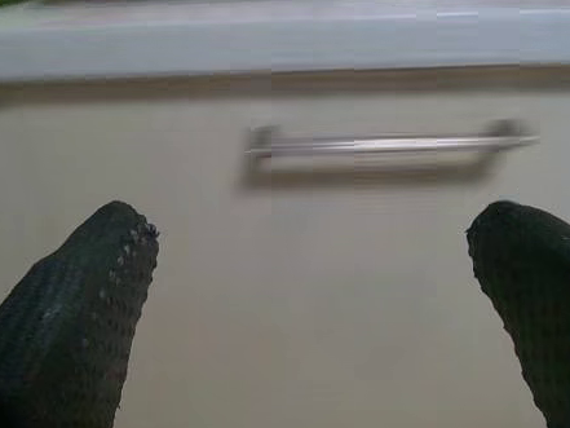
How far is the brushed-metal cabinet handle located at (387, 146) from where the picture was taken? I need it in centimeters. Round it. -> 39
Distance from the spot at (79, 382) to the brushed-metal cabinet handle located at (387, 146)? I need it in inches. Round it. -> 14
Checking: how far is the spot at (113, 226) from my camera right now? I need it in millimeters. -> 88
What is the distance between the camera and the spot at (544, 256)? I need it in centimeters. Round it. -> 8
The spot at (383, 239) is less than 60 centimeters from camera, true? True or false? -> true
